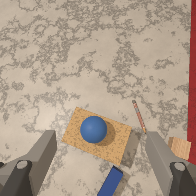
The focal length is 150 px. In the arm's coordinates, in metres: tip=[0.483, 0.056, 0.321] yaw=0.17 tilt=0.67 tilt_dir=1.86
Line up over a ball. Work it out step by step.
Ball: pixel (93, 129)
Where the gripper would land if it went straight down: (110, 143)
Offset right in the picture ~ -0.031 m
Offset up in the picture ~ 0.026 m
Picture right, in the arm's axes = (cos(yaw), sin(yaw)) = (cos(0.17), sin(0.17)) = (0.986, 0.169)
Picture up, in the arm's axes = (-sin(yaw), cos(yaw)) = (-0.169, 0.986)
Move = offset right * picture right + offset up * picture up = -0.031 * (0.986, 0.169) + 0.026 * (-0.169, 0.986) = (-0.035, 0.020) m
Goal = tip + move = (0.483, 0.056) + (-0.035, 0.020) = (0.448, 0.076) m
Length of the move = sqrt((-0.035)**2 + 0.020**2) = 0.040 m
Lined up to begin with (within 0.02 m)? 0.040 >= 0.02, so no
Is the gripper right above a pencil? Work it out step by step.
Pencil: pixel (138, 115)
Where the gripper would land if it went straight down: (110, 143)
Offset right in the picture ~ 0.072 m
Offset up in the picture ~ 0.073 m
Picture right, in the arm's axes = (cos(yaw), sin(yaw)) = (cos(0.17), sin(0.17)) = (0.986, 0.169)
Picture up, in the arm's axes = (-sin(yaw), cos(yaw)) = (-0.169, 0.986)
Move = offset right * picture right + offset up * picture up = 0.072 * (0.986, 0.169) + 0.073 * (-0.169, 0.986) = (0.059, 0.084) m
Goal = tip + move = (0.483, 0.056) + (0.059, 0.084) = (0.542, 0.140) m
Length of the move = sqrt(0.059**2 + 0.084**2) = 0.103 m
Lined up (within 0.02 m)? 0.103 >= 0.02, so no
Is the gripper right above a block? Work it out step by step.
Block: pixel (111, 182)
Where the gripper would land if it went straight down: (110, 143)
Offset right in the picture ~ 0.000 m
Offset up in the picture ~ -0.079 m
Picture right, in the arm's axes = (cos(yaw), sin(yaw)) = (cos(0.17), sin(0.17)) = (0.986, 0.169)
Picture up, in the arm's axes = (-sin(yaw), cos(yaw)) = (-0.169, 0.986)
Move = offset right * picture right + offset up * picture up = 0.000 * (0.986, 0.169) + (-0.079) * (-0.169, 0.986) = (0.013, -0.078) m
Goal = tip + move = (0.483, 0.056) + (0.013, -0.078) = (0.496, -0.022) m
Length of the move = sqrt(0.013**2 + (-0.078)**2) = 0.079 m
Lined up (within 0.02 m)? 0.079 >= 0.02, so no
